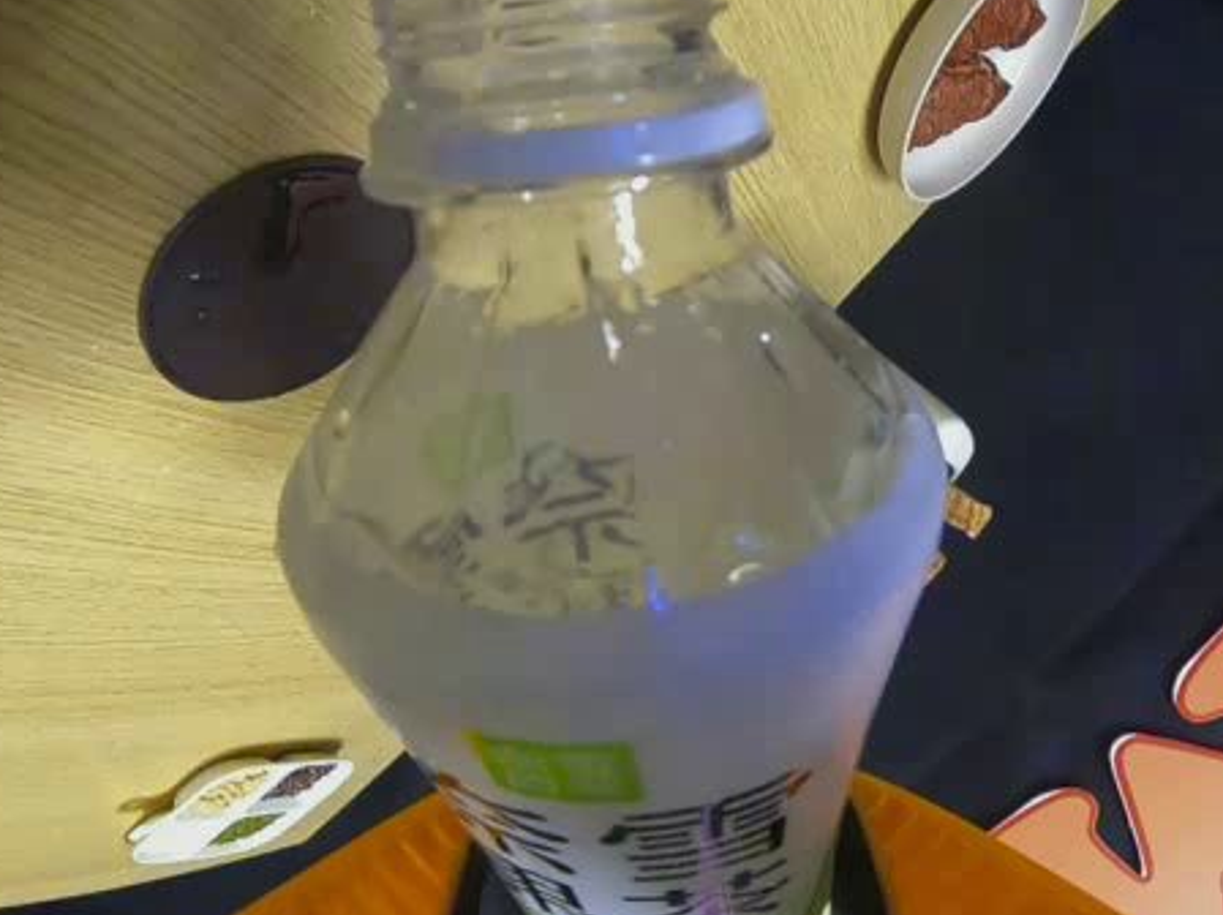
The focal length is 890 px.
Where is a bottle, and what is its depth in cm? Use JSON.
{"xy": [614, 496], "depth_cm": 6.8}
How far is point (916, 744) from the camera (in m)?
0.557
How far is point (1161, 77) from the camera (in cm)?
63.1
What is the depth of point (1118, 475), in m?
0.565
